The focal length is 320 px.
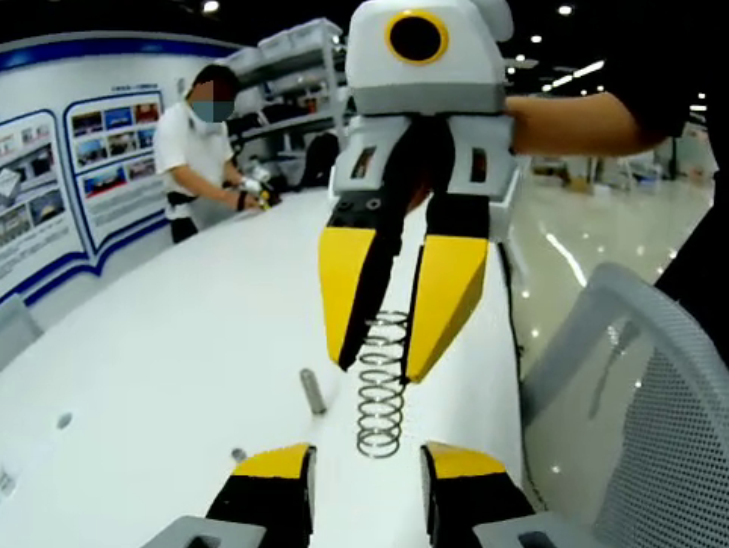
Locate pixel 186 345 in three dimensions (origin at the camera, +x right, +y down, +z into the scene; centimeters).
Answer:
(-29.4, 11.5, 46.3)

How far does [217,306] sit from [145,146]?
7.462 feet

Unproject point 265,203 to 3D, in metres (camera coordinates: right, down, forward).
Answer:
(-0.466, -0.337, 1.444)

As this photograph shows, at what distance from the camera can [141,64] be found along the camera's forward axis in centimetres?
172.3

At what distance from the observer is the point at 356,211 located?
11.9cm

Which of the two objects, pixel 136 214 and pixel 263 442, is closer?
pixel 263 442

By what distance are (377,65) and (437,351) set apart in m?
0.13

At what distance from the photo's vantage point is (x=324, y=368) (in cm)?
38.1

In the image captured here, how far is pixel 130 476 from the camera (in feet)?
0.75

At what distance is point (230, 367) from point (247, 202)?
1102mm

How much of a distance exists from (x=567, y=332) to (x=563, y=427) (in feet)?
0.30

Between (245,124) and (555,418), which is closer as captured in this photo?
(555,418)

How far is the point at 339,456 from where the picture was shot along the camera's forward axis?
260 millimetres

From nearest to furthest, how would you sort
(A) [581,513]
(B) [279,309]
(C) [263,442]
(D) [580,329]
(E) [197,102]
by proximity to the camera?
(A) [581,513], (D) [580,329], (C) [263,442], (B) [279,309], (E) [197,102]

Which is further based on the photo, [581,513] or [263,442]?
[263,442]

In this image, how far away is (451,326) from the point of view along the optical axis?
9.2 cm

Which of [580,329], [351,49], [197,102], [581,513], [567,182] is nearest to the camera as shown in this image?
[351,49]

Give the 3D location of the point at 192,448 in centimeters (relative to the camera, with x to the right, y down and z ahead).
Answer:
(-18.6, 18.6, 27.2)

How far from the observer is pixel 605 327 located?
21.3 cm

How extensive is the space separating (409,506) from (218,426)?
0.735ft

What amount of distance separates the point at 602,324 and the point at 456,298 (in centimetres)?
22.1

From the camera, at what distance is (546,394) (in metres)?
0.27

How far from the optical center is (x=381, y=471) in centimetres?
24.0
